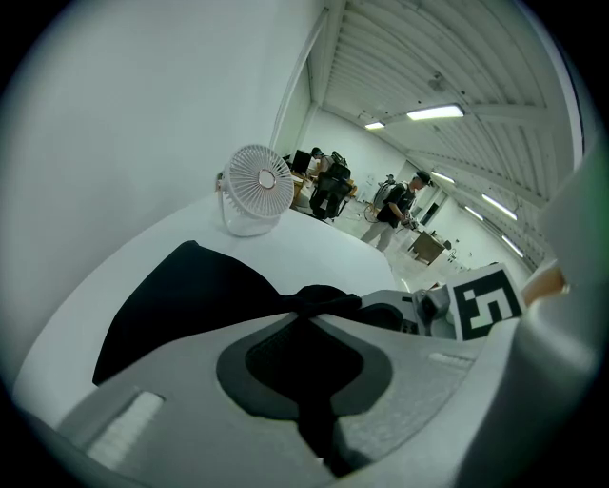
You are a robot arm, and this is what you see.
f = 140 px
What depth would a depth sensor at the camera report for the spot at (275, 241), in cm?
Roughly 32.2 cm.
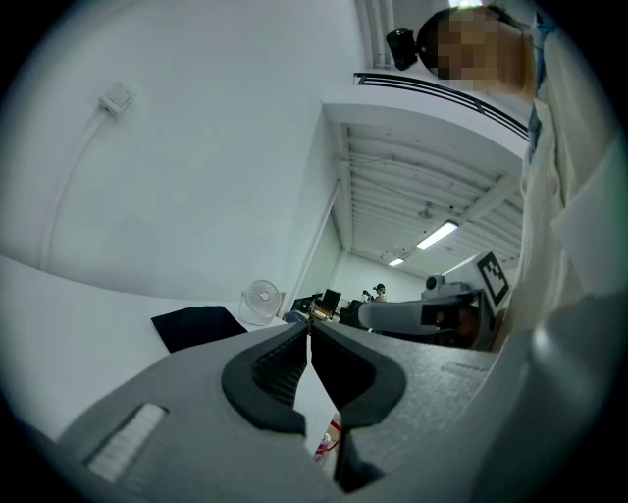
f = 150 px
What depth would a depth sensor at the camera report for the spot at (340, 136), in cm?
Roughly 135.3 cm.
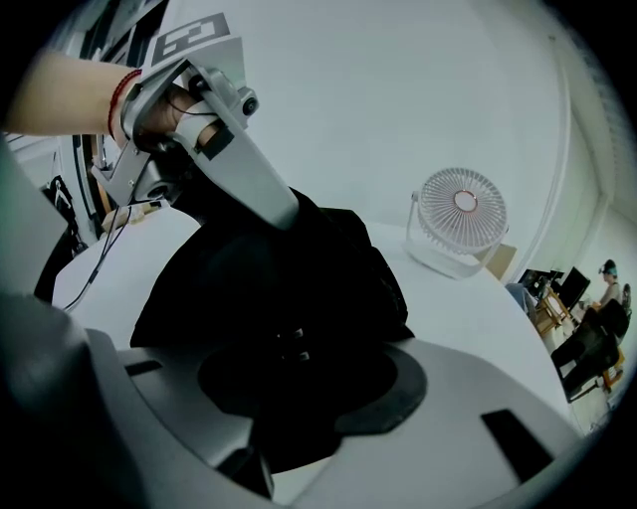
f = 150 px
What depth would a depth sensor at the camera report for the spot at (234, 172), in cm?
Roughly 6.9 cm.
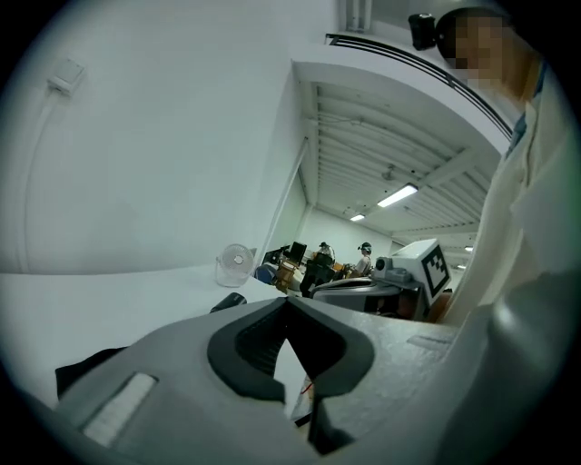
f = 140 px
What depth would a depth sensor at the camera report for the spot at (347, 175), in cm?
Roughly 277.7 cm.
